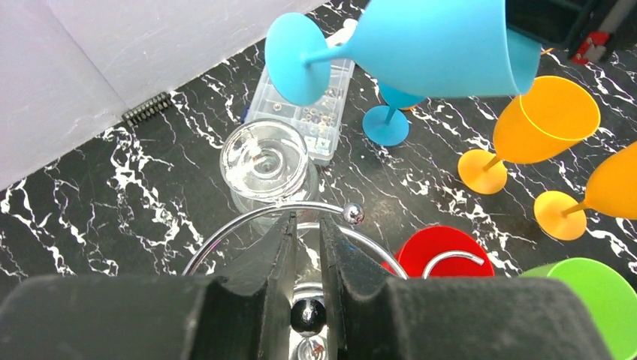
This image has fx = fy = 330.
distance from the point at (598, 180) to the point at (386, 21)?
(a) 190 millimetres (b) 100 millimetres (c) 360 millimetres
c
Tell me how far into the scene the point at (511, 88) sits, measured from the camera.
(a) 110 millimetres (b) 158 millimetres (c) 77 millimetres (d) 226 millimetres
b
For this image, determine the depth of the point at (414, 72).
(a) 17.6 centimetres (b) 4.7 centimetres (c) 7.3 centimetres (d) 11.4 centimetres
a
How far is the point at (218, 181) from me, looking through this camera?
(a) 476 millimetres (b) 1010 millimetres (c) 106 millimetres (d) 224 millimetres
a
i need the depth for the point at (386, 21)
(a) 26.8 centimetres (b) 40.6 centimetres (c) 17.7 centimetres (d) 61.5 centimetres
c
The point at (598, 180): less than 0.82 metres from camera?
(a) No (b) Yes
b
